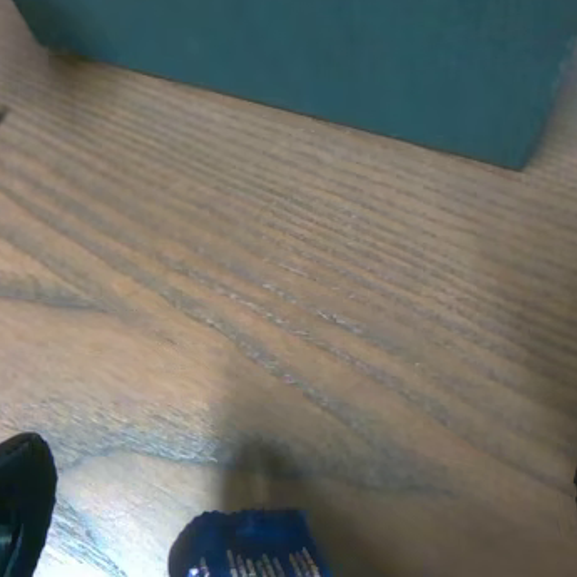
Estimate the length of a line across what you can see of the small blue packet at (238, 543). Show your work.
Physical size ≈ 3.0 cm
Edge pixels: (176, 543), (313, 543)
Apparent size = 313 - 176 = 137 px
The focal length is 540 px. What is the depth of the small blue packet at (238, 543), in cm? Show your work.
Distance from the camera = focal length · physical size / apparent size = 540 · 3.0 / 137 = 11.8 cm
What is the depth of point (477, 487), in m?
0.139
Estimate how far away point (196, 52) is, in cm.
19.2
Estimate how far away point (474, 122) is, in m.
0.166
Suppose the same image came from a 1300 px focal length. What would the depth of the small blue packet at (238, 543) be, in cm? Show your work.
Distance from the camera = focal length · physical size / apparent size = 1300 · 3.0 / 137 = 28.5 cm
